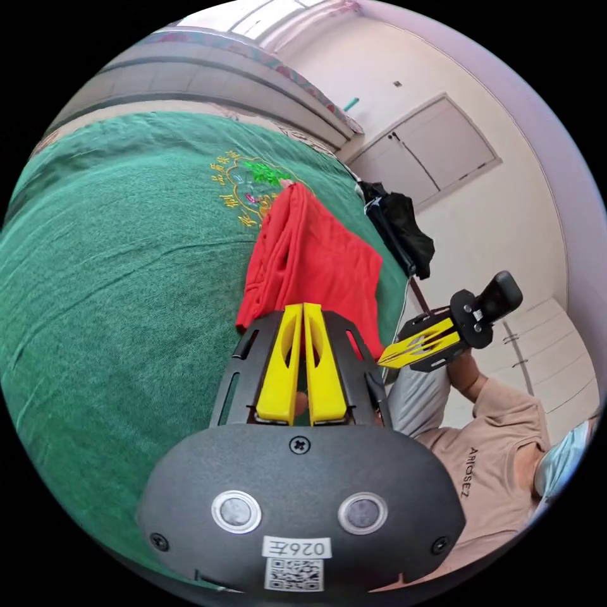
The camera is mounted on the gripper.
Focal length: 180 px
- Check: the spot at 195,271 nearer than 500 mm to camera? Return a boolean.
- True
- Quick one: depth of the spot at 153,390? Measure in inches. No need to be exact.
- Around 5 in
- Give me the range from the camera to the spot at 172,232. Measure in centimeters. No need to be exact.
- Around 19 cm
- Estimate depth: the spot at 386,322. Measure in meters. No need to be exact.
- Around 0.51 m
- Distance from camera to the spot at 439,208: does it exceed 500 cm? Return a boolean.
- False
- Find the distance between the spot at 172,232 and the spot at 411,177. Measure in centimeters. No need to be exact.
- Around 340 cm
